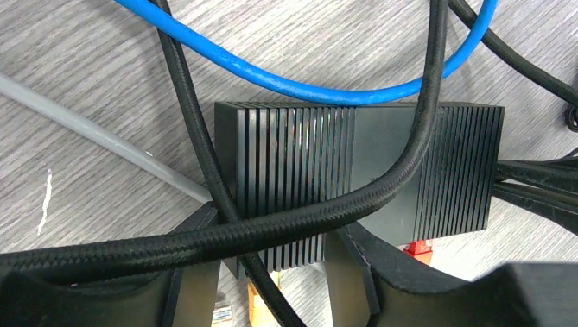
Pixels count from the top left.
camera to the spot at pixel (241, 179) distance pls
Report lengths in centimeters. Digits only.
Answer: 13.3
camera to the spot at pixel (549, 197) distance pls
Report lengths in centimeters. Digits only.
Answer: 18.4
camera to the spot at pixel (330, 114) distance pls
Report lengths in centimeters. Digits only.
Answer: 14.3
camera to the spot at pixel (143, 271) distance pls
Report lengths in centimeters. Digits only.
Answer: 7.3
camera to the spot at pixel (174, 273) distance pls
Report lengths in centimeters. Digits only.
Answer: 7.7
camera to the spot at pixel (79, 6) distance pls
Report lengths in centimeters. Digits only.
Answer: 12.9
